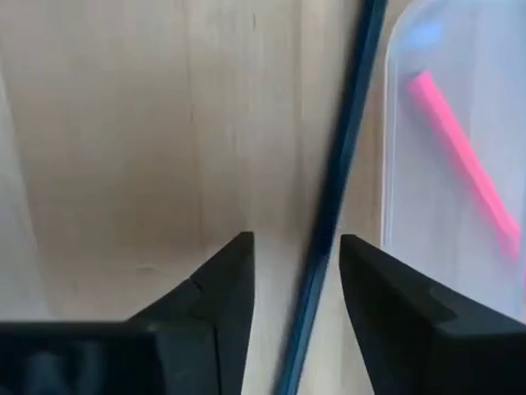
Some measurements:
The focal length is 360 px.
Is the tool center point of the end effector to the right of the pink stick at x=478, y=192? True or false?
False
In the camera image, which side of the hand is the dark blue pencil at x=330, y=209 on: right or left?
Right
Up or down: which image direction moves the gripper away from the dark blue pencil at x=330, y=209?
Down
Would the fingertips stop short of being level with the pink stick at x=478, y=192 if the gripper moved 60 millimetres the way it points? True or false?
False
